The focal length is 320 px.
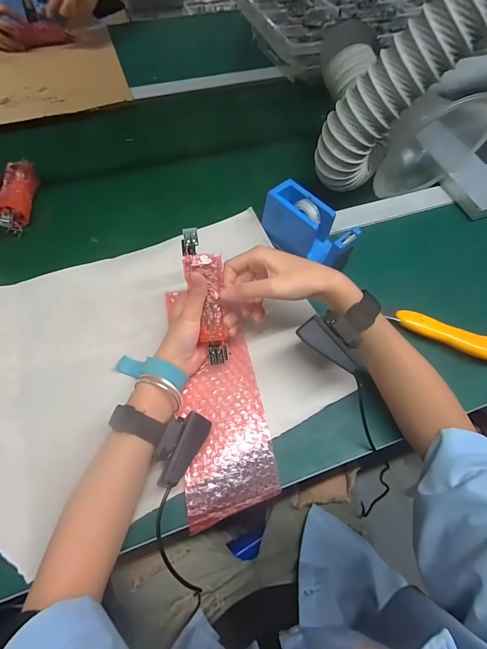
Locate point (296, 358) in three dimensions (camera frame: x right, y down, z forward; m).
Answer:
(0.063, 0.041, 0.386)

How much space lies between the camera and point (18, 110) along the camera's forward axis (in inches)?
24.25

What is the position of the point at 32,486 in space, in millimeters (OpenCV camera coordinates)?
(-212, 163, 325)

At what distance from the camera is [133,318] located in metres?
0.417

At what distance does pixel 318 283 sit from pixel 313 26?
74.3 cm

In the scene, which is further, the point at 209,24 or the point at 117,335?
the point at 209,24

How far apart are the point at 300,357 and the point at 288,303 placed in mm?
87

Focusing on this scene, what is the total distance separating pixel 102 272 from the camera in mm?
437

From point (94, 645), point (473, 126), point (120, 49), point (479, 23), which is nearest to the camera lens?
point (94, 645)

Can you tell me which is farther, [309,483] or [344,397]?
[309,483]

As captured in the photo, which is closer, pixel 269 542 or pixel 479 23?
pixel 479 23

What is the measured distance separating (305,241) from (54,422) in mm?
371

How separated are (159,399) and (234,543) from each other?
0.466 metres

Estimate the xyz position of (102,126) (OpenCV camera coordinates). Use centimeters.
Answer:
(-26.6, -37.4, 60.9)

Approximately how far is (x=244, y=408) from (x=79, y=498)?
17.5 cm

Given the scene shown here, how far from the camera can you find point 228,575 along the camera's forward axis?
0.518 meters

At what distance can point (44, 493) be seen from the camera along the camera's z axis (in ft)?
1.061

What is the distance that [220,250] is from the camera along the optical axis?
47.7 cm

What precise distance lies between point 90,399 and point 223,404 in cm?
15.4

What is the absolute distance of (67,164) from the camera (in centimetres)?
56.0

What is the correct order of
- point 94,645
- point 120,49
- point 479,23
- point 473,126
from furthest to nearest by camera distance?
point 120,49, point 473,126, point 479,23, point 94,645

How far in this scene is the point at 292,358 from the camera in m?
0.387

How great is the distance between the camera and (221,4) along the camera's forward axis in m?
1.263
